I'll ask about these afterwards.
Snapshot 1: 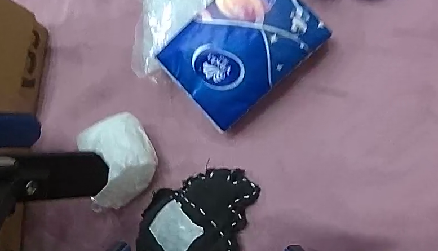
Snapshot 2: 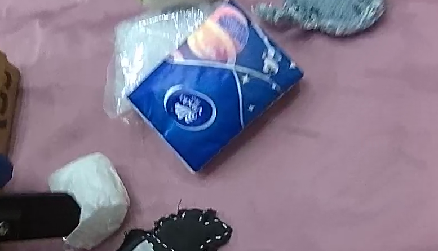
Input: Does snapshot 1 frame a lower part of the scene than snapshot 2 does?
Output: yes
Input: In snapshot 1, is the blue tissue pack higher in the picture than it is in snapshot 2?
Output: yes
